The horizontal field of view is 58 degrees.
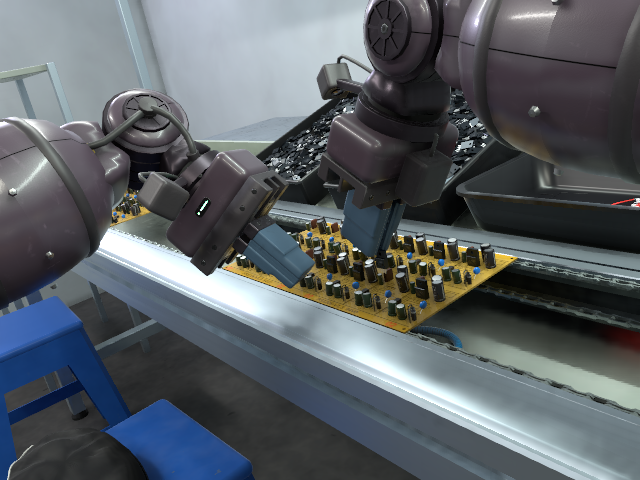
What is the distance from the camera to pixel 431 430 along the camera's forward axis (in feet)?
1.155

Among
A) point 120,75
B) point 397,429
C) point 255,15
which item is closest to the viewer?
point 397,429

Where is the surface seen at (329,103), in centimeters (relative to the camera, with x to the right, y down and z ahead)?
(1.7, -24.3, 103.2)

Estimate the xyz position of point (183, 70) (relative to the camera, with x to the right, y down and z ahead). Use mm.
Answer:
(-643, -798, 2726)

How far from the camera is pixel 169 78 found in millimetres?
2864

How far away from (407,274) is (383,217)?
0.065 metres

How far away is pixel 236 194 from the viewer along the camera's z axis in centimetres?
47.0

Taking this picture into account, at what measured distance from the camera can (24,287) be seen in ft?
1.362

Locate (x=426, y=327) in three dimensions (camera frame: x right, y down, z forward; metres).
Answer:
(0.105, 0.086, 0.572)

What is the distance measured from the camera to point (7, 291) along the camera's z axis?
0.405 m

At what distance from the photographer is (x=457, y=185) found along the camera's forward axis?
2.060 feet

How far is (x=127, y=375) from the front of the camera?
203.5 centimetres

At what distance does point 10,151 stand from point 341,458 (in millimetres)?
1221

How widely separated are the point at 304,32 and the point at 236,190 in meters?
1.654

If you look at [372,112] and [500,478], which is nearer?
[500,478]

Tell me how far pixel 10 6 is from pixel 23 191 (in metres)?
2.541

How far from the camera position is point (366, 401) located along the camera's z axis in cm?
39.8

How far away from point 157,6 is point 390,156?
2.634m

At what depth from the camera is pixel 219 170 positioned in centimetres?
46.7

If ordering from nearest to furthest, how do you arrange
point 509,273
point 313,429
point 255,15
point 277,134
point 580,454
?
1. point 580,454
2. point 509,273
3. point 313,429
4. point 277,134
5. point 255,15

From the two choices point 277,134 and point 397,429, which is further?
point 277,134

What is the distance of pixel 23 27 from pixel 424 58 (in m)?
2.648

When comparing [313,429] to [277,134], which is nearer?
[313,429]
